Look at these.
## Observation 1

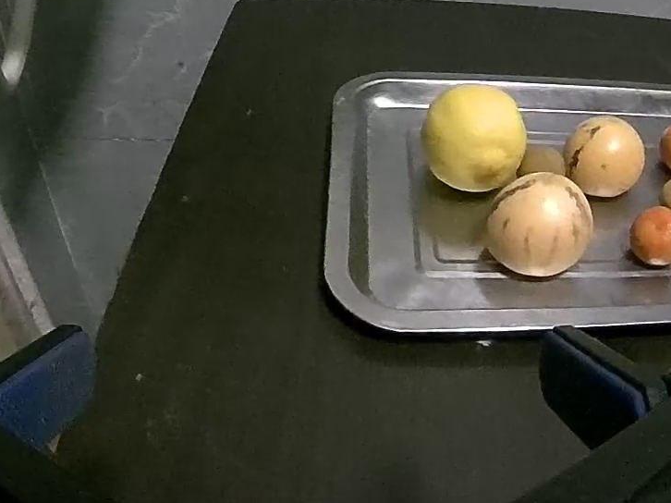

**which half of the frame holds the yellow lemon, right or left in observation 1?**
Right.

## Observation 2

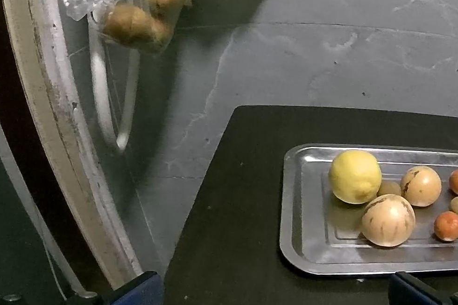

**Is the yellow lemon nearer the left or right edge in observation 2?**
Right.

